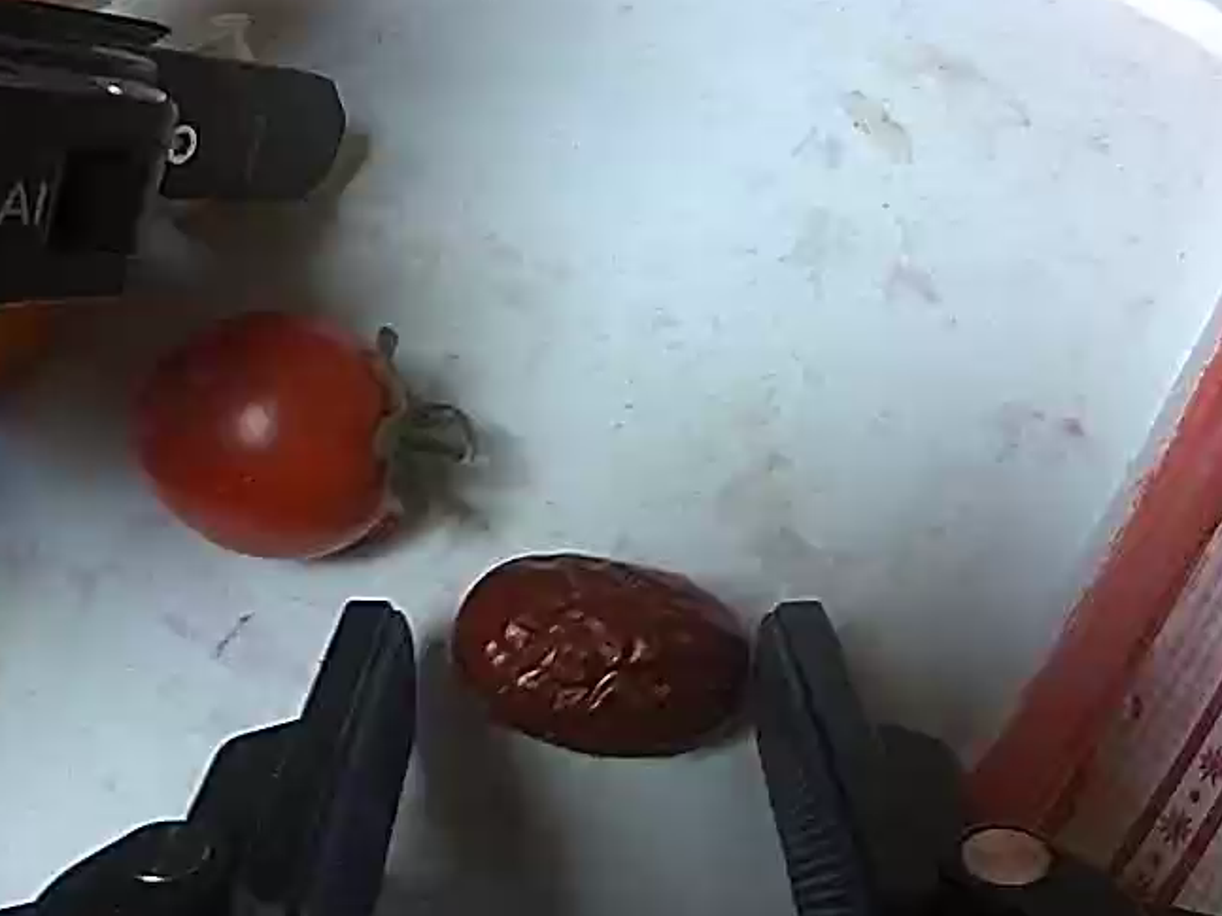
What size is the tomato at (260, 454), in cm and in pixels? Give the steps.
Actual span: about 3.2 cm
Edge pixels: (182, 519), (393, 345)
Apparent span = sqrt((393 - 182)^2 + (519 - 345)^2) = 273 px
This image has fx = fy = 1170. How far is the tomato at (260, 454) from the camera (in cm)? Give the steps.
Distance = focal length * actual span / apparent span = 1170 * 3.2 / 273 = 13.7 cm
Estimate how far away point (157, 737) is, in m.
0.13
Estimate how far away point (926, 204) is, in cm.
16.4
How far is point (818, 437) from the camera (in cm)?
14.6
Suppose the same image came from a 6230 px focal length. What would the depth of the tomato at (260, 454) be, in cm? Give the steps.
Distance = focal length * actual span / apparent span = 6230 * 3.2 / 273 = 73.0 cm
